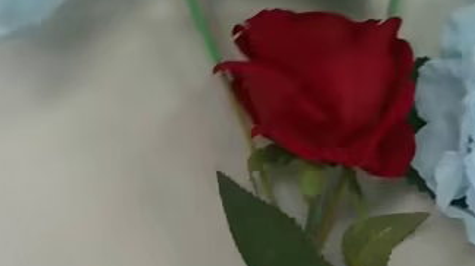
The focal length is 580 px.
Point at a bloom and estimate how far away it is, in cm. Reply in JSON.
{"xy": [306, 85], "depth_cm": 21.4}
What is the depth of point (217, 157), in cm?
26.5
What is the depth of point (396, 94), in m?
0.233
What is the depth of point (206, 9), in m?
0.278
